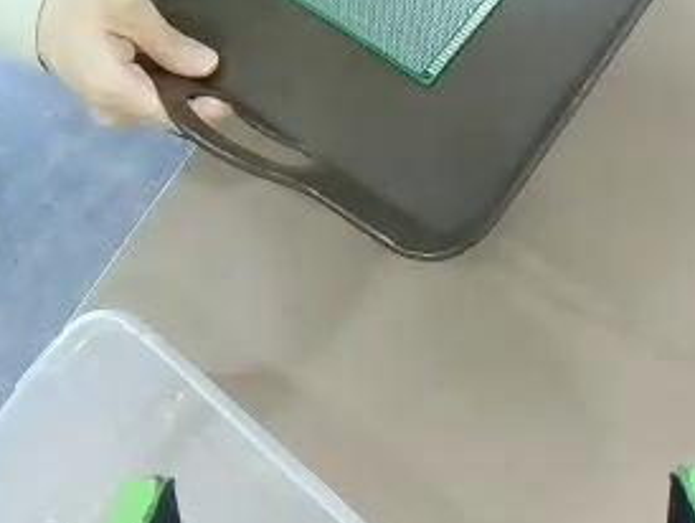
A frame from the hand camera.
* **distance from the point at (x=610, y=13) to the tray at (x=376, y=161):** 5.1 in
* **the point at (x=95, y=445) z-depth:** 24.7 in
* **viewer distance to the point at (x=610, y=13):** 15.8 in
